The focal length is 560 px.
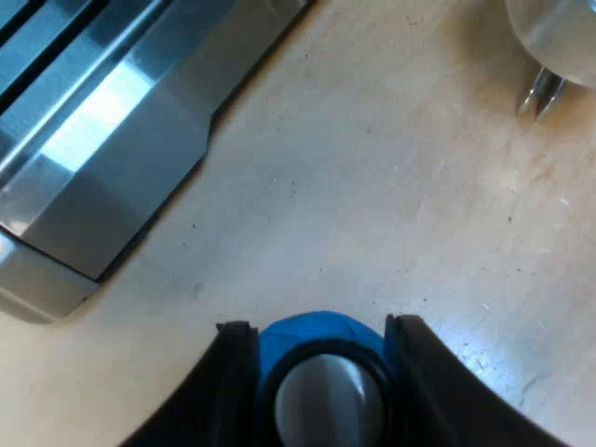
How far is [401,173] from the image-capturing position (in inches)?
8.12

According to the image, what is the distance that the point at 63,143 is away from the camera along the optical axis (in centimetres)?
15.6

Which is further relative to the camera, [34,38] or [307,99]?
[307,99]

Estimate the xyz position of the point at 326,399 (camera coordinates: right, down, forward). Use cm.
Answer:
(0.3, 2.6, 9.1)

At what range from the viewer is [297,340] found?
0.469 feet

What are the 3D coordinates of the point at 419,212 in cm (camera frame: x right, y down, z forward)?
(4.1, -0.9, 20.2)

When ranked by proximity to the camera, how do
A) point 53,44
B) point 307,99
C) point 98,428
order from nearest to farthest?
point 53,44, point 98,428, point 307,99

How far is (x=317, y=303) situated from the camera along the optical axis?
0.640 ft

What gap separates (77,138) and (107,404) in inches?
3.53

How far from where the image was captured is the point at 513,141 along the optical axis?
20.7 cm

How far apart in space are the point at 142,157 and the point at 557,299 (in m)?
0.142

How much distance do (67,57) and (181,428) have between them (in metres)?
0.125

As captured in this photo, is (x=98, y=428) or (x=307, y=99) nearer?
(x=98, y=428)

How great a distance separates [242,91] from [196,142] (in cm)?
4.2

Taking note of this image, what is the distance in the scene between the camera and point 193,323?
19.6 cm

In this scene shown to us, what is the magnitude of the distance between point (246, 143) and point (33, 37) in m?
0.078

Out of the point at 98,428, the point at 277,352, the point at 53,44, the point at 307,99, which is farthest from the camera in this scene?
the point at 307,99

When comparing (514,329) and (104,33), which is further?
(514,329)

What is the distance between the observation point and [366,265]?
198 millimetres

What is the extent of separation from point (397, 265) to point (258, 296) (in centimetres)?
5.0

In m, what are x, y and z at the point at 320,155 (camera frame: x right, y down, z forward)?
(0.006, -0.031, 0.210)

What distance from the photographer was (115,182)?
169 millimetres

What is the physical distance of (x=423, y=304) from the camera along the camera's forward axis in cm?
19.3
